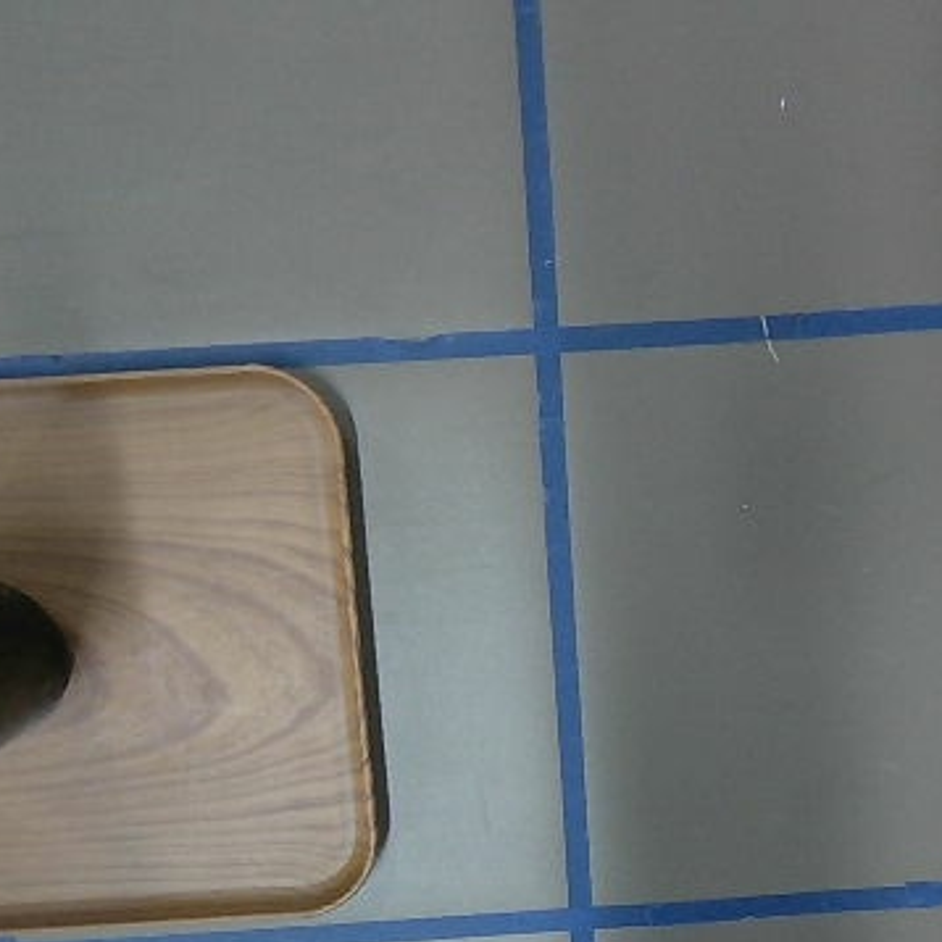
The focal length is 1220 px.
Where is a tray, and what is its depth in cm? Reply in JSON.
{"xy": [164, 511], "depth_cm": 48.4}
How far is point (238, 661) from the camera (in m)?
0.494
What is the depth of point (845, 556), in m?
0.495
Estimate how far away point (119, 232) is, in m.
0.468
